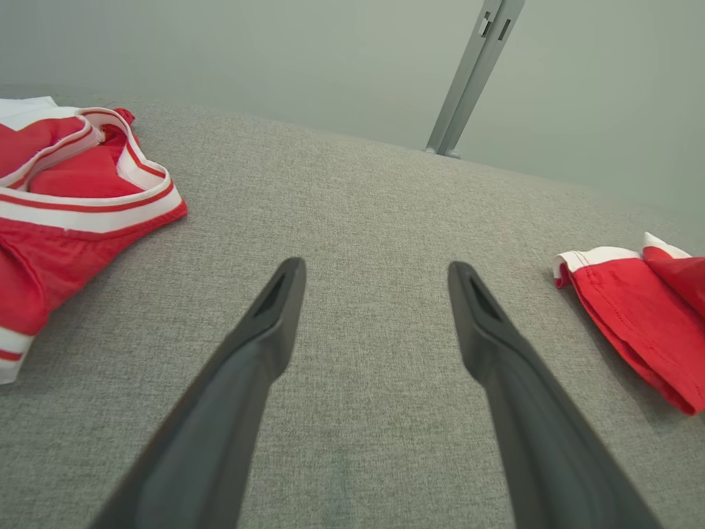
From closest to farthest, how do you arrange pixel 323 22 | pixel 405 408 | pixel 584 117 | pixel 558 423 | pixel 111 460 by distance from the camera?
pixel 558 423 < pixel 111 460 < pixel 405 408 < pixel 323 22 < pixel 584 117

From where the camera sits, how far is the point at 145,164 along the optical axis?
23.3 cm

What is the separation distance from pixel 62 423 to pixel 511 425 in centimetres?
17.3

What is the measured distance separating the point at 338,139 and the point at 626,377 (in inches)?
12.88

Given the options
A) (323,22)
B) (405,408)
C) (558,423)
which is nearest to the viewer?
(558,423)

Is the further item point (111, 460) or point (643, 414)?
point (643, 414)

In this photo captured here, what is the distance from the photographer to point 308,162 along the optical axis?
0.326 m

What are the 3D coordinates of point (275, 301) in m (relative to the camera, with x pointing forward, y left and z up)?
(0.091, 0.019, -0.009)

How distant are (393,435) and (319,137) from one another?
29.9cm

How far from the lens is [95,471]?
14.1 cm

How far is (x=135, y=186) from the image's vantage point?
0.694 ft

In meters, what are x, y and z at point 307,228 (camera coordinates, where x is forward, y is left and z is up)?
(0.260, 0.033, 0.026)

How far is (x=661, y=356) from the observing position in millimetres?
228

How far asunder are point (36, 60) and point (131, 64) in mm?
143

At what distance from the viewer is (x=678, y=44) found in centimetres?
60.2

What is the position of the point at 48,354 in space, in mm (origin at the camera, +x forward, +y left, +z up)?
(163, 138, -41)

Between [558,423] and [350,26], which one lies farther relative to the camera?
[350,26]

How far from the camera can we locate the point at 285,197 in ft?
0.913

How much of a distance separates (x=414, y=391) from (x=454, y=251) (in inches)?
4.98

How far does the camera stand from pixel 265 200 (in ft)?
0.885

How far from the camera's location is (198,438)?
62 millimetres

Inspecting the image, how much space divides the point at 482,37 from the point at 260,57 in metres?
0.376

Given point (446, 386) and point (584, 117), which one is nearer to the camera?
point (446, 386)
